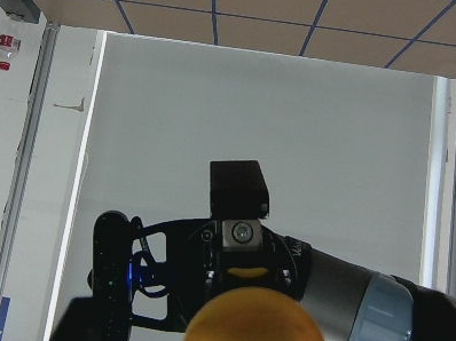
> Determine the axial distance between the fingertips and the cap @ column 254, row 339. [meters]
Moving straight along its axis, the tool tip reaches the level of the cap @ column 254, row 339 after 0.063 meters.
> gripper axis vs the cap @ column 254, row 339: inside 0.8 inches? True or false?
false
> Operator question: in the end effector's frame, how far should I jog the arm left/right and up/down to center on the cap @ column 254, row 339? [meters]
The sideways and vertical offset from the gripper's axis to the cap @ column 254, row 339 is 0.005 meters to the right and 0.043 meters down.
